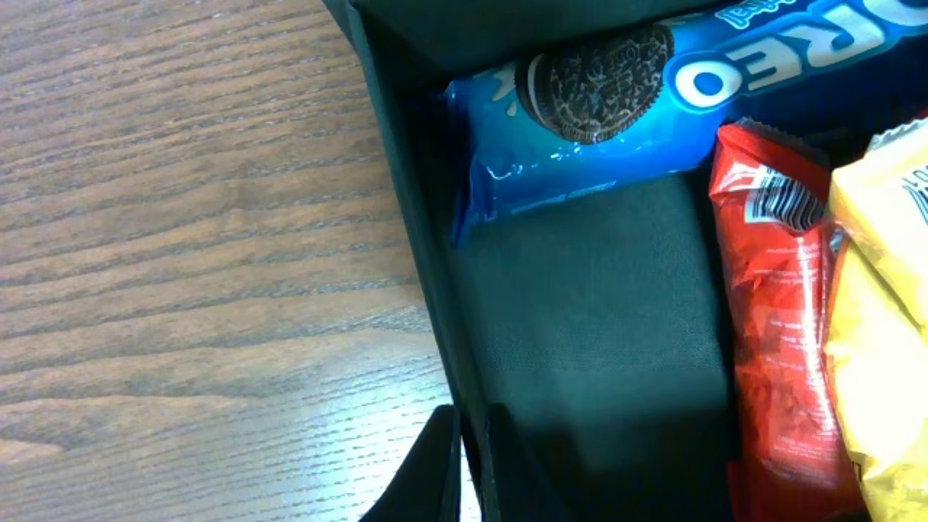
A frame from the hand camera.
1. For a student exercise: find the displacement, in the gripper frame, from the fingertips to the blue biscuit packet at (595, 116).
right by 3.4 cm, up by 5.2 cm, forward by 5.7 cm
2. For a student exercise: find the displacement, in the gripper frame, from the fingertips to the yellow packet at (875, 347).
right by 9.8 cm, up by 0.5 cm, forward by 2.1 cm
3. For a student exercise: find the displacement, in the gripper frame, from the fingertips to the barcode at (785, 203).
right by 8.5 cm, up by 3.1 cm, forward by 4.8 cm
